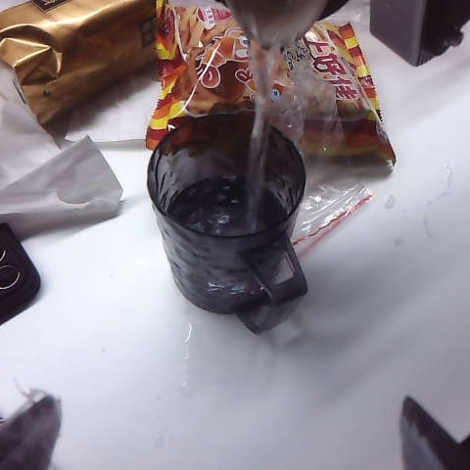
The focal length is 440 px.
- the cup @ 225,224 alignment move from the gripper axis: 1.9 cm to the left and 4.8 cm down.
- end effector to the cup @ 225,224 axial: 17.9 cm.
